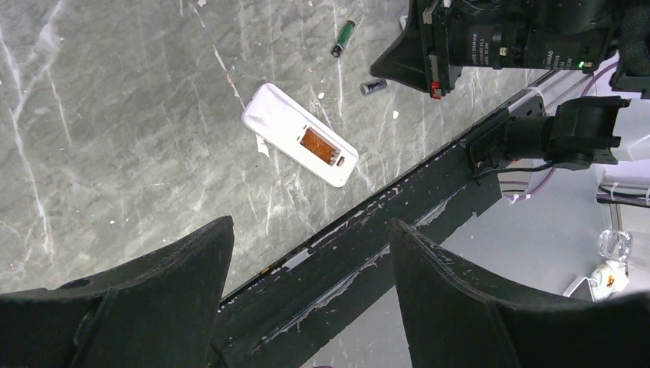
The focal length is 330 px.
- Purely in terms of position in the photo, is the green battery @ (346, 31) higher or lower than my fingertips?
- The green battery @ (346, 31) is higher in the photo.
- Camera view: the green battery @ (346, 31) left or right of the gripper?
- My answer: right.
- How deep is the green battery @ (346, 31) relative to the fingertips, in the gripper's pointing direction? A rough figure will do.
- That'd be 0.28 m.
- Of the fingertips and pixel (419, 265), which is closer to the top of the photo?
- The fingertips are closer to the top edge than pixel (419, 265).
